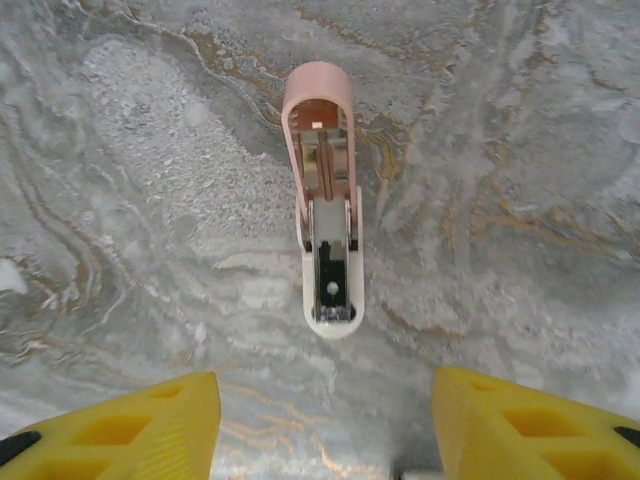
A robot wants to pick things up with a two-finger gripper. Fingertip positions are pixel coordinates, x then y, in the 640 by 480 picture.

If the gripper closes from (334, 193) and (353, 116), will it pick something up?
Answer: No

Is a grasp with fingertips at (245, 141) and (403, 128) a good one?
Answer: Yes

